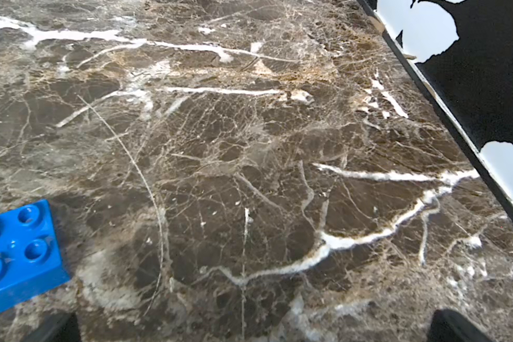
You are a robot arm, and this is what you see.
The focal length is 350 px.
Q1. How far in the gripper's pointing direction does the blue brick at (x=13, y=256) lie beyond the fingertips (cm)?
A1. 4.4

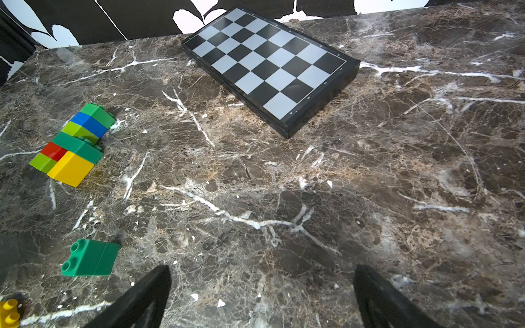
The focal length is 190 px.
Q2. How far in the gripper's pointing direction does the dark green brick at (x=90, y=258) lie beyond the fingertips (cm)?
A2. 6.7

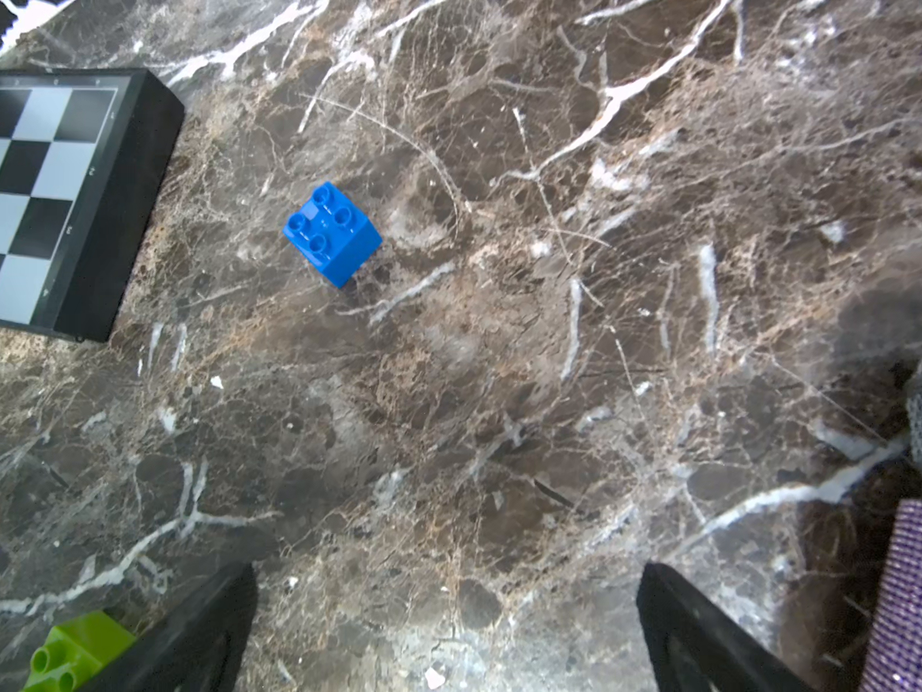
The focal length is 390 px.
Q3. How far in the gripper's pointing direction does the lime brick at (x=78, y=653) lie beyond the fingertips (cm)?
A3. 2.8

